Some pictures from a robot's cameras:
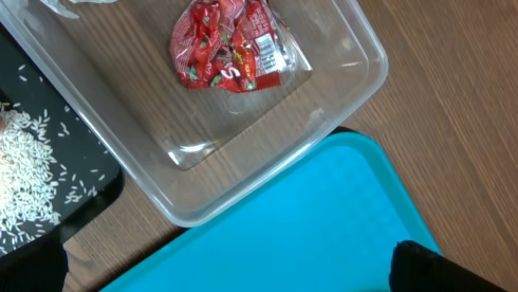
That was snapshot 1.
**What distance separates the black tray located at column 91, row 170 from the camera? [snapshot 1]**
29 centimeters from the camera.

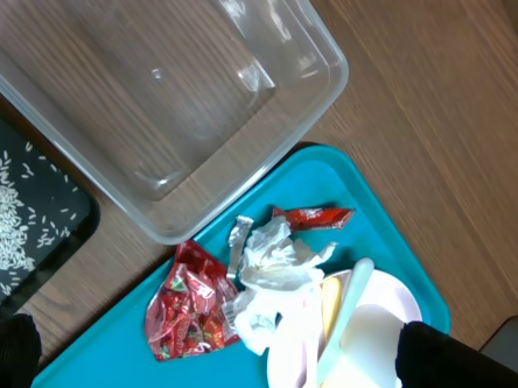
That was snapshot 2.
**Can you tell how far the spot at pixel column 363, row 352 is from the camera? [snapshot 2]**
I'd estimate 38 centimeters.

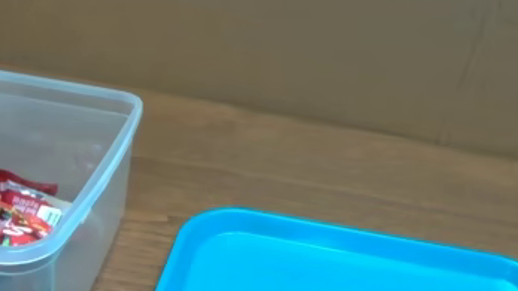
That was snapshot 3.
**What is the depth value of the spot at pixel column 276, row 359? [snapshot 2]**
Looks like 38 centimeters.

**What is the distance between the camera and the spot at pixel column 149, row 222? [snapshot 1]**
32 centimeters from the camera.

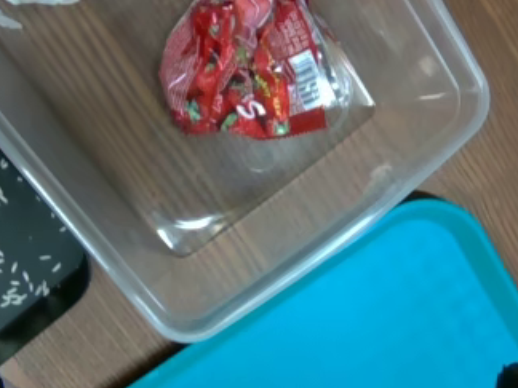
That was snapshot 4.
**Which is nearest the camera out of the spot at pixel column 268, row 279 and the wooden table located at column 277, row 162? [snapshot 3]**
Going with the spot at pixel column 268, row 279.

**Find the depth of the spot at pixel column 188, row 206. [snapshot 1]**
Close to 25 centimeters.

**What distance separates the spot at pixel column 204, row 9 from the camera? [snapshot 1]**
28 centimeters or so.

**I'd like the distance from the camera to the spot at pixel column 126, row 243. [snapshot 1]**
I'd estimate 32 centimeters.

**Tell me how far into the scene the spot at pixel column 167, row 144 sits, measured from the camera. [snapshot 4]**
Close to 31 centimeters.

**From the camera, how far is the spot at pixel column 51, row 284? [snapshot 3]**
22 centimeters.

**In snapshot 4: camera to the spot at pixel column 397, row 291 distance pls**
Approximately 35 centimeters.

